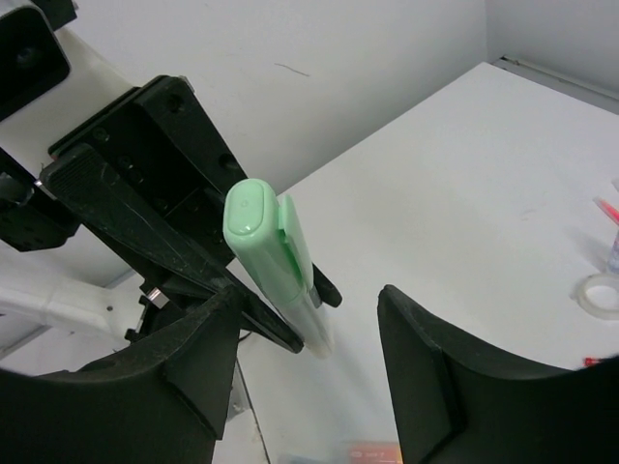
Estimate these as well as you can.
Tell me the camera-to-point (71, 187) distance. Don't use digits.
Fourteen centimetres
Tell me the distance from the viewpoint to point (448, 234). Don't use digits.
Fifty-seven centimetres
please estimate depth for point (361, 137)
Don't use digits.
Eighty-nine centimetres
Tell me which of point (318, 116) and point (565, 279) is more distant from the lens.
Point (318, 116)
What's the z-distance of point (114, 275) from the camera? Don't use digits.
Eighty-five centimetres
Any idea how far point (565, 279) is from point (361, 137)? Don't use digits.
Fifty-five centimetres
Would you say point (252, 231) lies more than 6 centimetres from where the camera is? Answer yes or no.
Yes
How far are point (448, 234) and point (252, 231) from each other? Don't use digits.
Fifty-one centimetres
